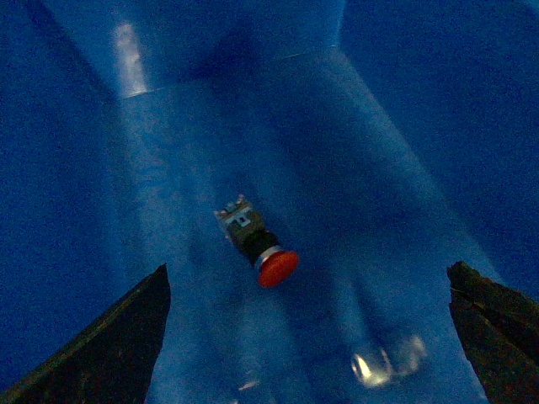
How long do you think the red button is?
A) 35 mm
B) 53 mm

A

